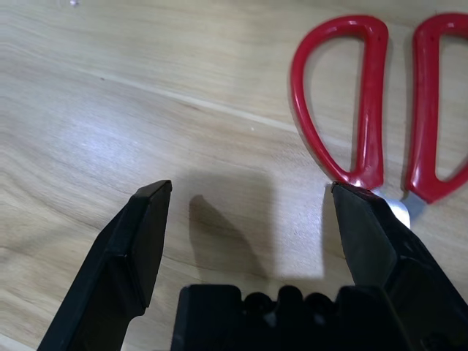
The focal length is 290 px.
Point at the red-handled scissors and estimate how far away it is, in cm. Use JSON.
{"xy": [426, 189], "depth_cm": 12.1}
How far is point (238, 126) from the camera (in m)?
0.14
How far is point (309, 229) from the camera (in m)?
0.13
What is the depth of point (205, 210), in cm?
13.5
